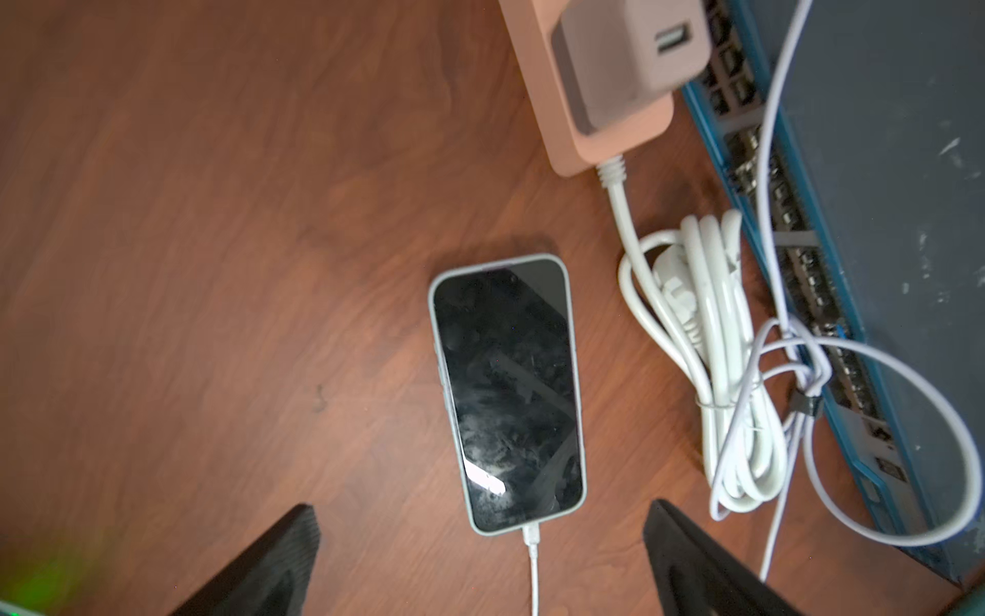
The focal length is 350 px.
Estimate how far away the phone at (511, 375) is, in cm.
20.0
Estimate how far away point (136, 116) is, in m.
0.147
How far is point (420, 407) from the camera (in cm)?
19.5
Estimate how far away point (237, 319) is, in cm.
16.9
